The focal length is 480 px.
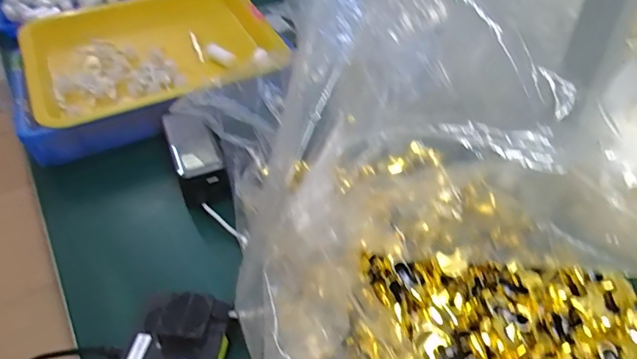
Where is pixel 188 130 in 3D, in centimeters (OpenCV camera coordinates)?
(-15.7, -5.9, 57.1)

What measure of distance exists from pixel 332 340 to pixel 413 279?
82 millimetres

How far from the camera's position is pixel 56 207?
22.23 inches

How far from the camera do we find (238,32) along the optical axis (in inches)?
31.04

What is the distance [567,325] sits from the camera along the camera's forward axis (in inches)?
15.63

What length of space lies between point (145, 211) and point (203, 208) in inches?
3.80

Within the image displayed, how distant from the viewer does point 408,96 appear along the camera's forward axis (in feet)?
1.67

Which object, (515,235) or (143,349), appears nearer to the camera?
(143,349)

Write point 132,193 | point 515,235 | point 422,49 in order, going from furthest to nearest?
point 132,193, point 422,49, point 515,235

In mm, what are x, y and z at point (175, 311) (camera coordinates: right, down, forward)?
(-118, 109, 389)

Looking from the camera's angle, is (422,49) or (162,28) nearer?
(422,49)

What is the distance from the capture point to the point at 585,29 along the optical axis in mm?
363

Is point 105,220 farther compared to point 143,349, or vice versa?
point 105,220

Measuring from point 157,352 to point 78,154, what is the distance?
1.056 ft

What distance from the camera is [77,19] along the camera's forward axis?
28.38 inches

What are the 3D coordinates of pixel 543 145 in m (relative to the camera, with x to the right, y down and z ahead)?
(0.140, -0.021, 0.297)

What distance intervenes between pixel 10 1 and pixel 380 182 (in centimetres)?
92.5

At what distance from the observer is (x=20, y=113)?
1.947 ft

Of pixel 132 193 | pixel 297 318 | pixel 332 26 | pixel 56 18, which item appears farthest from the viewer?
pixel 56 18

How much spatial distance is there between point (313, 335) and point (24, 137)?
42.2 centimetres

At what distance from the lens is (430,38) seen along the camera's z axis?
0.52 m

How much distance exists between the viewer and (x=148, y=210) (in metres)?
0.57

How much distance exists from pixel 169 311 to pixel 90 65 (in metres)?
0.44
